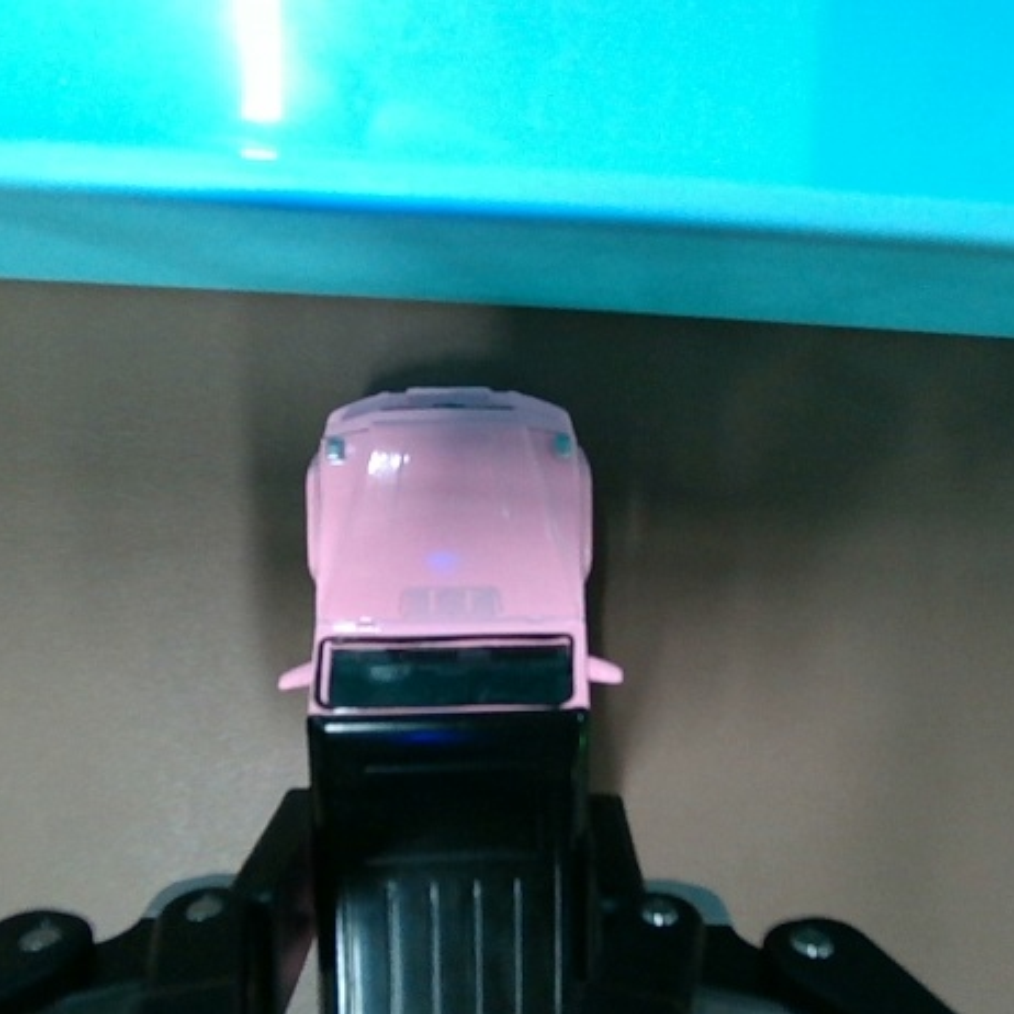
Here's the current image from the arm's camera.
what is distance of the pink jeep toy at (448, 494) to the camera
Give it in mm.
145 millimetres.
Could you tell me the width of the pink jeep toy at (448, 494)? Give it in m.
0.048 metres.
